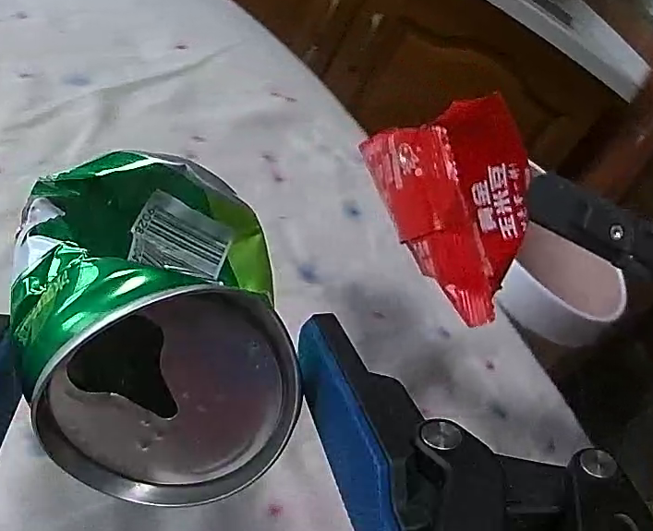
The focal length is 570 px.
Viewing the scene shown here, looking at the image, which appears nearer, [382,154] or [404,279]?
[382,154]

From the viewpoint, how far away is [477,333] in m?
0.34

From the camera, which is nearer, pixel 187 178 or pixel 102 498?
pixel 187 178

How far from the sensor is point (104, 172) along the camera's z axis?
0.415 feet

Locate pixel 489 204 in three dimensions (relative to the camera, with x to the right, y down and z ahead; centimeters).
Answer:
(6.0, -2.0, 20.0)

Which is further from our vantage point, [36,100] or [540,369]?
[540,369]

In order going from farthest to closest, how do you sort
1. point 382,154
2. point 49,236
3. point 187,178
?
point 382,154 > point 187,178 > point 49,236

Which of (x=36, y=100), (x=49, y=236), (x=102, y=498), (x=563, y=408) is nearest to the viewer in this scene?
(x=49, y=236)

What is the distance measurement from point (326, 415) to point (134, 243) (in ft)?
0.19

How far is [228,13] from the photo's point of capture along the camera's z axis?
46.2cm

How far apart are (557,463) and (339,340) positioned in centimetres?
25.4

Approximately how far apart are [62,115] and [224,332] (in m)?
0.23

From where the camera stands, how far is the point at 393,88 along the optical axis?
0.88 metres

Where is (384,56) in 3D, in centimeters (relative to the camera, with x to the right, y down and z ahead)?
(10.1, -31.5, 84.6)

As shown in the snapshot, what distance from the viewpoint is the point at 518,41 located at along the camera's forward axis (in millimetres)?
809

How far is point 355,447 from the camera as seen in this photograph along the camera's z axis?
8.9cm

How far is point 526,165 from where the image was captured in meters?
0.20

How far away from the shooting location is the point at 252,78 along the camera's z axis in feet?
1.29

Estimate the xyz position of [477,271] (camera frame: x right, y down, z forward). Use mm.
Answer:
(55, 3, 203)

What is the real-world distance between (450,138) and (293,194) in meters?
0.15

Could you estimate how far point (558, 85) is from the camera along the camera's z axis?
33.48 inches

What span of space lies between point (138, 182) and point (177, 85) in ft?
0.81

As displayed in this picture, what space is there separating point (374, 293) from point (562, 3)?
1012mm
